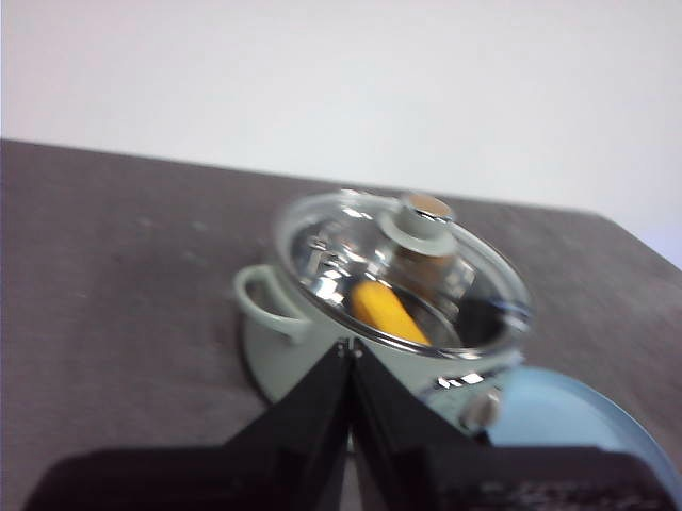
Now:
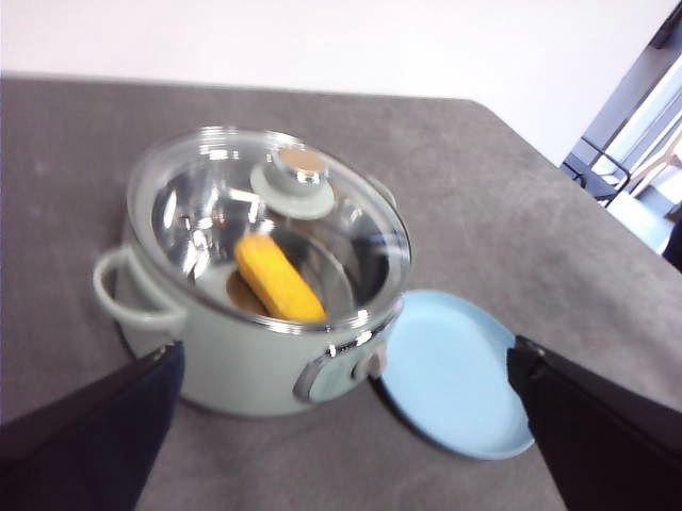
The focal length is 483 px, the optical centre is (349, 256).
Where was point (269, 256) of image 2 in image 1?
[384, 301]
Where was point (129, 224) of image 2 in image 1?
[271, 244]
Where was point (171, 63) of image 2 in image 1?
[312, 160]
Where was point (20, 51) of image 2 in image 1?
[198, 143]
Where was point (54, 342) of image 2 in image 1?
[187, 356]
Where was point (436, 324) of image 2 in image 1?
[557, 409]
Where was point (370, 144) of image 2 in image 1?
[486, 238]
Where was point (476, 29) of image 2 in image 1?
[599, 143]
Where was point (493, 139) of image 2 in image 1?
[620, 248]
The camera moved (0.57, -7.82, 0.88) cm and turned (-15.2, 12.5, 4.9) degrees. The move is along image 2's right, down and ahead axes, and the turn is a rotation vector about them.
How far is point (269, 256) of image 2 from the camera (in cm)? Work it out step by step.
In image 1: (384, 301)
Lens distortion: small
Without the rotation = (384, 301) rotated by (15.2, -12.5, -4.9) degrees = (276, 173)
Shift in y = 173 - 256 = -83 px
Pixels from centre = 173 - 256 = -83 px
Depth = (focal length · move down - pixels from centre · move ahead) / shift = (483 · (-7.82) - (-83) · 0.88) / (-83) = (-3777.06 - (-73.04)) / (-83) = -3704.02 / (-83) = 44.6 cm
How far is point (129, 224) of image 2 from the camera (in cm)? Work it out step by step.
In image 1: (271, 244)
Lens distortion: small
Without the rotation = (271, 244) rotated by (15.2, -12.5, -4.9) degrees = (144, 119)
Shift in y = 119 - 224 = -105 px
Pixels from centre = 119 - 256 = -137 px
Depth = (focal length · move down - pixels from centre · move ahead) / shift = (483 · (-7.82) - (-137) · 0.88) / (-105) = (-3777.06 - (-120.56)) / (-105) = -3656.5 / (-105) = 34.8 cm
